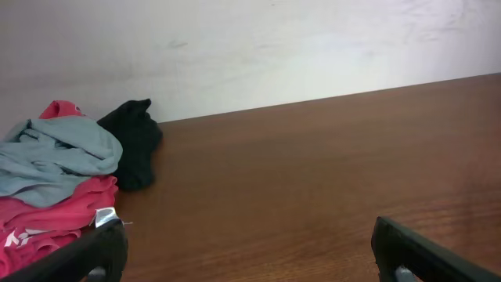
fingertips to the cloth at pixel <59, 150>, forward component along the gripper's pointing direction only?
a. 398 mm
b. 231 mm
b
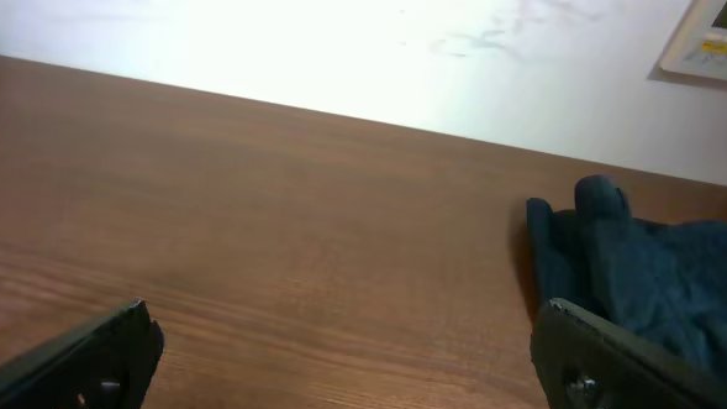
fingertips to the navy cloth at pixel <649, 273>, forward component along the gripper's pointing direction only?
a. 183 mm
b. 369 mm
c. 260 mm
a
